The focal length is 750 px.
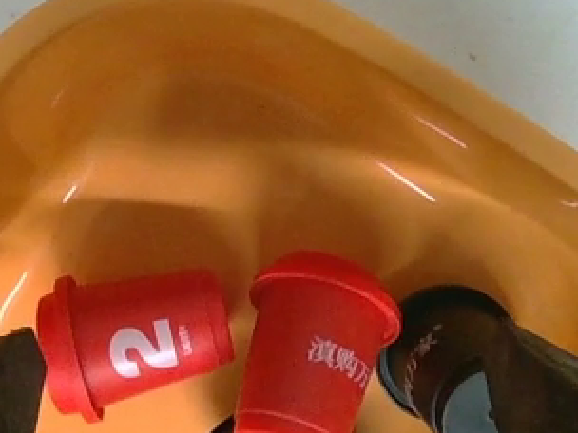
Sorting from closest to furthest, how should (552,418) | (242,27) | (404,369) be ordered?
(552,418) < (242,27) < (404,369)

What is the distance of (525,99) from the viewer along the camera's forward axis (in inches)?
7.66

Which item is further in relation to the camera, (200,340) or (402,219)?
(402,219)

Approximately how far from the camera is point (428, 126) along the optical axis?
0.152 meters

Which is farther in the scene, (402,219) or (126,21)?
(402,219)

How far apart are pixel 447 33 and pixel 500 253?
0.057 metres

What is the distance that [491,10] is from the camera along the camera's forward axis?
0.191 m

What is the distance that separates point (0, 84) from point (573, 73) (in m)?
0.139

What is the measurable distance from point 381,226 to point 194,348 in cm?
5.7

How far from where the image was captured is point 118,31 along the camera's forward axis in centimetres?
14.5

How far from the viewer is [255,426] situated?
0.160 meters

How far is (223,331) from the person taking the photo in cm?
17.4

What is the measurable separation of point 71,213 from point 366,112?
0.079 m

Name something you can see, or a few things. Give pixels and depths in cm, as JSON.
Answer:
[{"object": "orange basket", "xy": [175, 59], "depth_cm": 18.0}, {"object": "tilted red capsule", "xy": [312, 354], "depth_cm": 16.3}]

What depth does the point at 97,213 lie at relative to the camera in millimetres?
190

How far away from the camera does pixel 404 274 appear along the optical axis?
194 mm

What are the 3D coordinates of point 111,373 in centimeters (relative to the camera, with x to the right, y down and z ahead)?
(-4.1, 3.6, 16.7)

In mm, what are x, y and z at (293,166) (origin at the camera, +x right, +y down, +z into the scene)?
(1, -13, 189)
